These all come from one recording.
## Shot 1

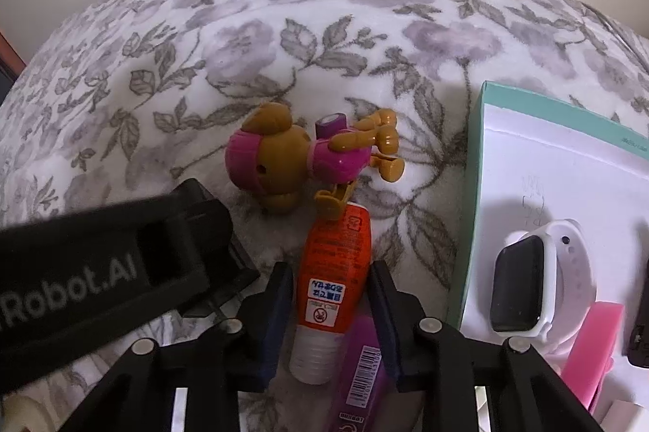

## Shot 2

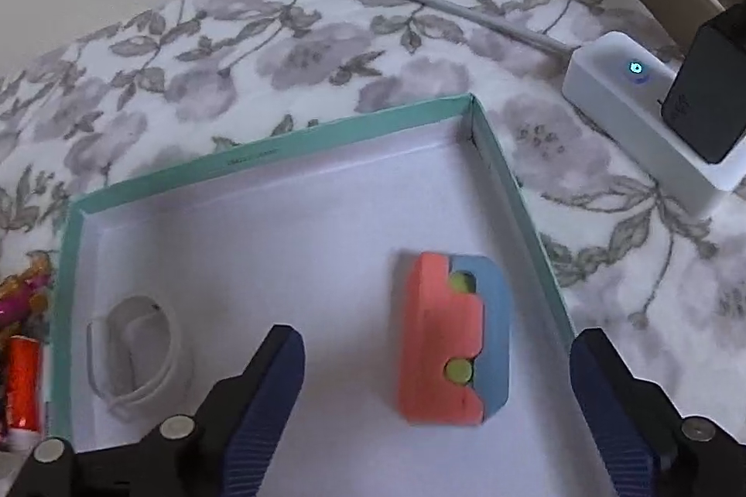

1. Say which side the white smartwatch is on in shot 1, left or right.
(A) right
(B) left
A
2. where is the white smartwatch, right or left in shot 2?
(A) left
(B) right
A
